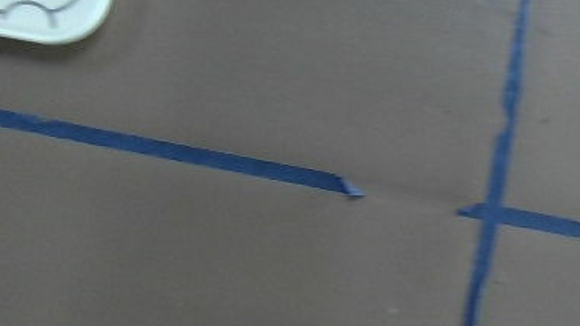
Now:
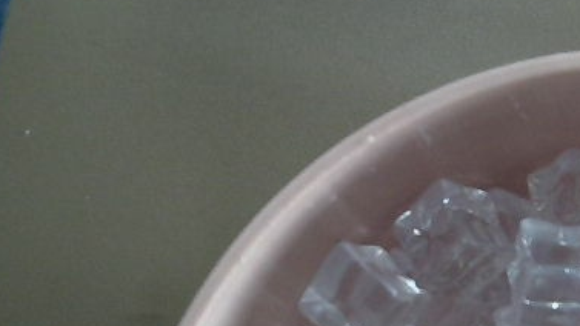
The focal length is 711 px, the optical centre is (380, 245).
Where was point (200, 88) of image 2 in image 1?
out of view
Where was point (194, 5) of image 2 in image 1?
out of view
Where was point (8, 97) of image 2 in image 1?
out of view
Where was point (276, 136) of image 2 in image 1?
out of view
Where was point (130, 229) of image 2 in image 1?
out of view
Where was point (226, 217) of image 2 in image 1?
out of view
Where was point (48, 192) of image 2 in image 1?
out of view
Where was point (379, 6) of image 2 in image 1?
out of view
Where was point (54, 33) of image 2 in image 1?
out of view
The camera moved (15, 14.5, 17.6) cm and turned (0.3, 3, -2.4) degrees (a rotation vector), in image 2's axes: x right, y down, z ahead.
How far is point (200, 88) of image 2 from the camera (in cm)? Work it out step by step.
In image 1: out of view, so can't triangulate
Depth by eye ≈ 23.3 cm
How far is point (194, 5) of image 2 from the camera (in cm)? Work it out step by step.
In image 1: out of view, so can't triangulate
Depth by eye ≈ 23.4 cm
